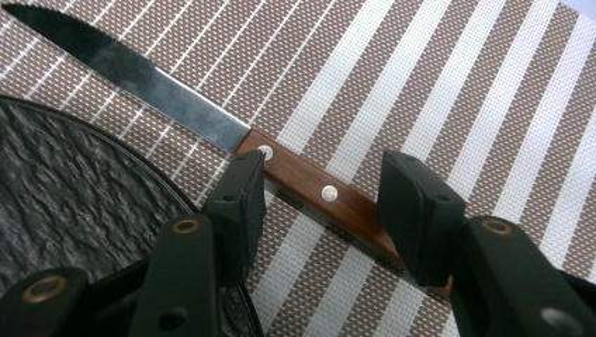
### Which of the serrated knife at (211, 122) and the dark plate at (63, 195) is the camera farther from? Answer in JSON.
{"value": "serrated knife"}

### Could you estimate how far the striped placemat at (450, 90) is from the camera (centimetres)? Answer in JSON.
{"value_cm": 13.2}

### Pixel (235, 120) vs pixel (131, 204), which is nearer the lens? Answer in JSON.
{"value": "pixel (131, 204)"}

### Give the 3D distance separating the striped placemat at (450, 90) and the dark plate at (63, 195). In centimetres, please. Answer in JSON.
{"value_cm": 14.9}

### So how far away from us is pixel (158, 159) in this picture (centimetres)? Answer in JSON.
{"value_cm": 11.5}

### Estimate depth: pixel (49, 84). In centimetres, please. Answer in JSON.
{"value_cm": 11.6}

